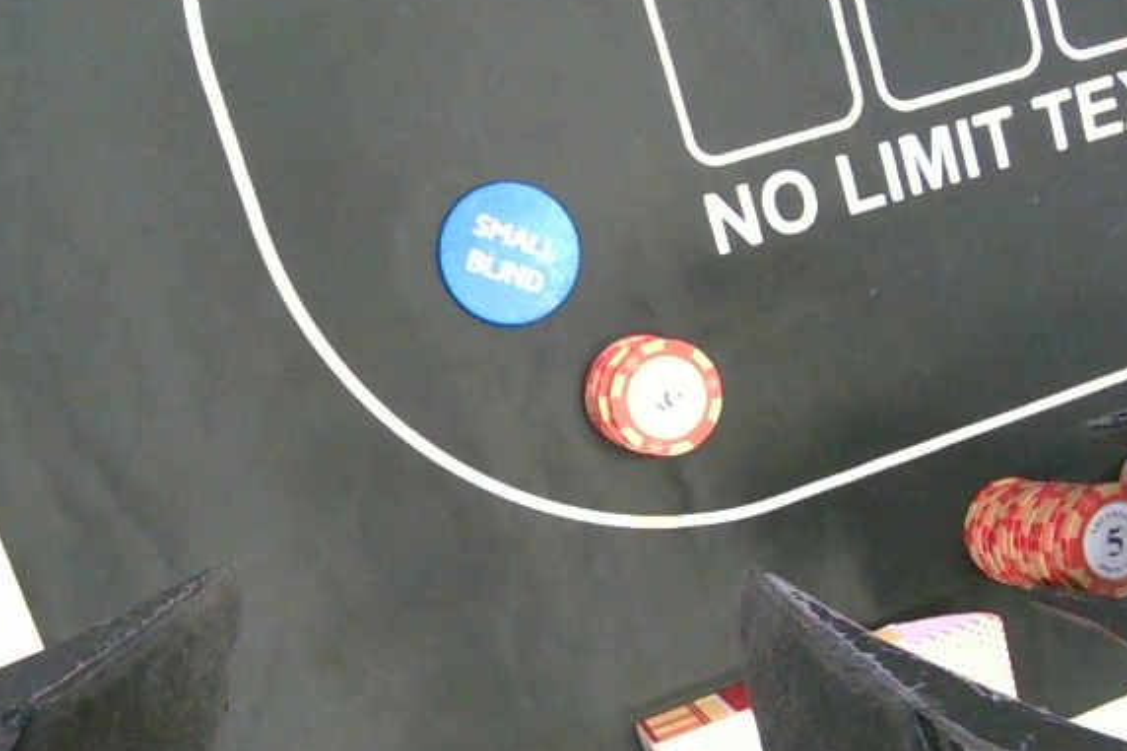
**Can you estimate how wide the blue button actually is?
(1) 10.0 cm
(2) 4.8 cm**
2

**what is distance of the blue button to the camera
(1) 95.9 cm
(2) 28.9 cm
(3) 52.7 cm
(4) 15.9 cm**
2

